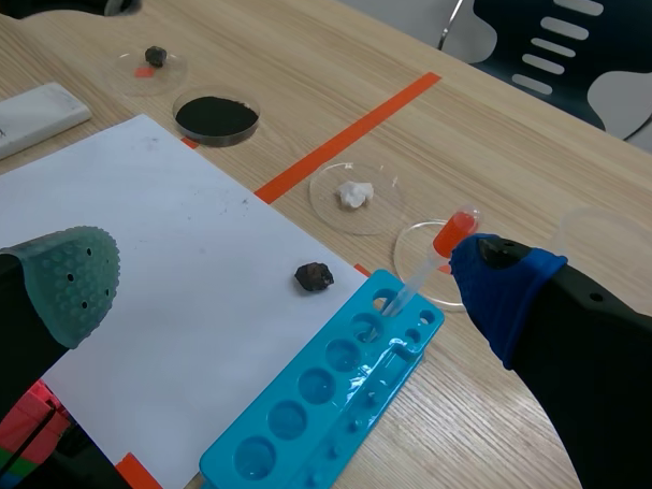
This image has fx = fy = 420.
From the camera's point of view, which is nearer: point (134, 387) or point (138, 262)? Point (134, 387)
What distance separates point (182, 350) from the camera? 11.5 in
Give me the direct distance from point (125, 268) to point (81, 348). 2.6 in
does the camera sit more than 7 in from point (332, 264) Yep
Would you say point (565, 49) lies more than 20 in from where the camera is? Yep
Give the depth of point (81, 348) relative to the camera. 11.1 in
